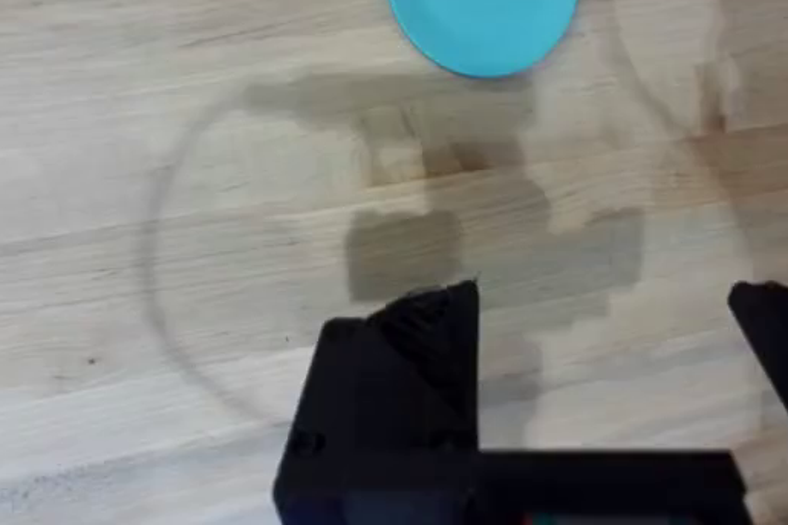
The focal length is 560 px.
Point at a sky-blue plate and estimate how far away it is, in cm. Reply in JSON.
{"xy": [482, 17], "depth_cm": 32.8}
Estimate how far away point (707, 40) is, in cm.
36.1
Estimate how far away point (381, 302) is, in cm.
35.3
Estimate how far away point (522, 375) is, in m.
0.378
